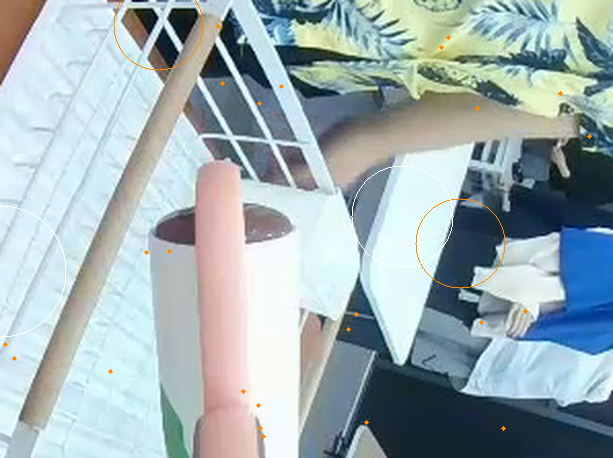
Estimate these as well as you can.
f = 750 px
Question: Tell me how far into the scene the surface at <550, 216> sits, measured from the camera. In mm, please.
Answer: 4401

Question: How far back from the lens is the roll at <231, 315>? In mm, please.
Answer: 166

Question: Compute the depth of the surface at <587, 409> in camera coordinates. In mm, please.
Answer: 4548

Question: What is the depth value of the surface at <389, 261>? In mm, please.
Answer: 1293

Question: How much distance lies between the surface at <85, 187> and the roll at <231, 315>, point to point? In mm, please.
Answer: 399

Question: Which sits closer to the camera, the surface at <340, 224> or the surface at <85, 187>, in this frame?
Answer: surface at <85, 187>

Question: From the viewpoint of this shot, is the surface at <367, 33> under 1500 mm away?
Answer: yes

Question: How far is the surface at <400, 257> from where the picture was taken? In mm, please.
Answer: 1347

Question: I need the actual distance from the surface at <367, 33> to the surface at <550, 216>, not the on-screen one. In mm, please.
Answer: 4028

